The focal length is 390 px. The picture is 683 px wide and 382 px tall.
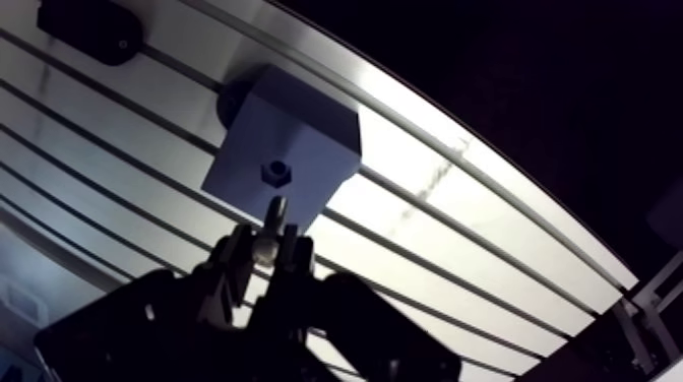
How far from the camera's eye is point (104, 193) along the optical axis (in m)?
0.328

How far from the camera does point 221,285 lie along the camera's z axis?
0.128m

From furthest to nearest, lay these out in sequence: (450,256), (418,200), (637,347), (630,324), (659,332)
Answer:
(659,332) → (630,324) → (637,347) → (450,256) → (418,200)

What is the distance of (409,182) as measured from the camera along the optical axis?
31.2 centimetres

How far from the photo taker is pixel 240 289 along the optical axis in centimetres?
14.9

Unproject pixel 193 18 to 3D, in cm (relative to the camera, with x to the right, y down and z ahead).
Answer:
(-10.3, -13.1, 24.3)

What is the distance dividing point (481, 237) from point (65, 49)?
40.8 centimetres

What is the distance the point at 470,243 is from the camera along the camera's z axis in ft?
1.135

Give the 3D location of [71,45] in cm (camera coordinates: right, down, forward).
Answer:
(-20.9, -12.3, 23.6)

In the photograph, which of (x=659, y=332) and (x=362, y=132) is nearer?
(x=362, y=132)

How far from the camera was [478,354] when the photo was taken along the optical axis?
0.447 metres

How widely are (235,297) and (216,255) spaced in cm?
2.0

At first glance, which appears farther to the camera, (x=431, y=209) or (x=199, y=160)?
(x=431, y=209)

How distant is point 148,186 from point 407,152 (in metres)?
0.225

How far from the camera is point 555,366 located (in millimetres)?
1655

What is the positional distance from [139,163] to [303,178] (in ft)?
0.576

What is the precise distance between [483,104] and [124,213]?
92.3cm

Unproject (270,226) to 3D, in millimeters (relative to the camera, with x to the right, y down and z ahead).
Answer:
(-30, 11, 177)

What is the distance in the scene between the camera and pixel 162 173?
0.314m

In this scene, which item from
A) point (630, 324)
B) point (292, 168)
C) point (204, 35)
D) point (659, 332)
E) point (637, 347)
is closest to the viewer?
point (292, 168)

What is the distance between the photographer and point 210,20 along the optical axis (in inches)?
9.60

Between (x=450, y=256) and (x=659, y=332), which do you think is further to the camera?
(x=659, y=332)

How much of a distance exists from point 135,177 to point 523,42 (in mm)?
964
